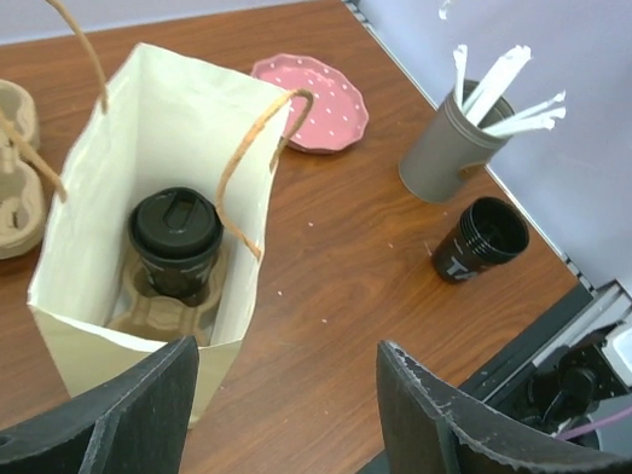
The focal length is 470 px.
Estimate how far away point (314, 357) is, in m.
0.561
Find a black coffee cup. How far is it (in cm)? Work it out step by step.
Position in the image: (490, 235)
Edge pixels: (444, 280), (515, 209)
Size in pixels = √((515 - 444)² + (280 - 209)²) = 100 px
Physical size ≈ 13.3 cm
Distance = focal length · physical size / size in pixels = 470 · 13.3 / 100 = 62.5 cm
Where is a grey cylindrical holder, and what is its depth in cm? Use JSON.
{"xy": [452, 145], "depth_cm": 64.9}
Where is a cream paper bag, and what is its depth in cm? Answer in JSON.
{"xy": [186, 121], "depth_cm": 39.3}
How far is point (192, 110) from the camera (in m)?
0.382
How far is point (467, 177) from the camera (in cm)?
69.2
